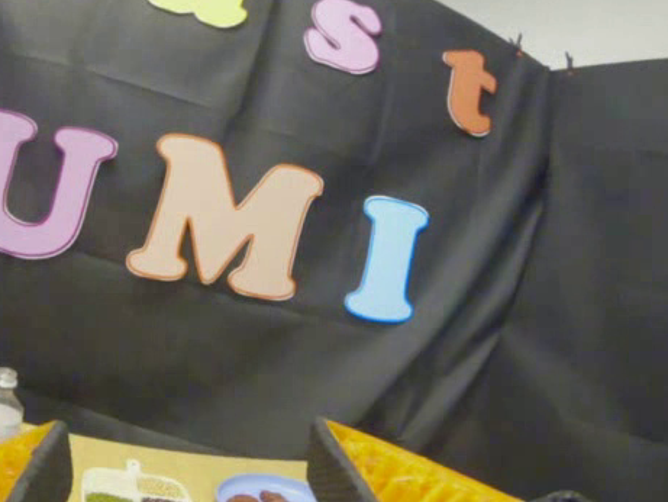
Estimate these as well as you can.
Q1. Depth-wise, which is further back, the spot at x=120, y=2 or the spot at x=509, y=5?
A1. spot at x=509, y=5

Q2. is the spot at x=323, y=23 behind the spot at x=199, y=480 depth-wise
(Y/N)
A2. Y

Q3. Which one is more distant from the lens: the spot at x=516, y=248 or the spot at x=397, y=380?
A3. spot at x=516, y=248

Q4. What distance separates the spot at x=220, y=137 from the camera (cm)? Just the number.
A4. 90.4

Q5. Tell me the distance between the spot at x=516, y=248 and the spot at x=397, y=380. Answer in cm. Just the number.
A5. 51.2

